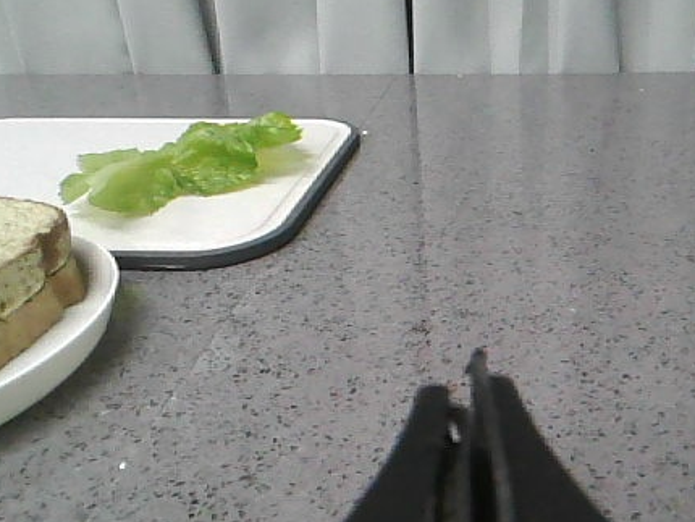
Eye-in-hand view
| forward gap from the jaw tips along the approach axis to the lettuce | 357 millimetres |
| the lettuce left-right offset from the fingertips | left: 146 millimetres |
